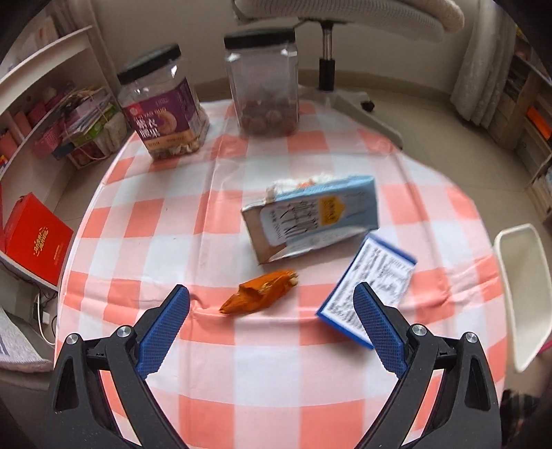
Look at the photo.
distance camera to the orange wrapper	167 millimeters
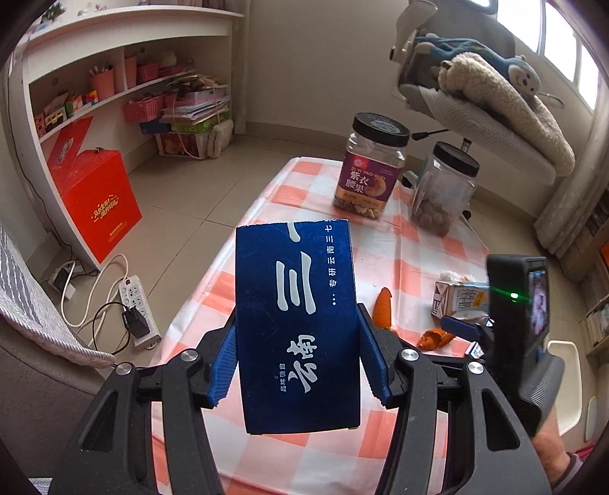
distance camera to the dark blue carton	100 millimeters
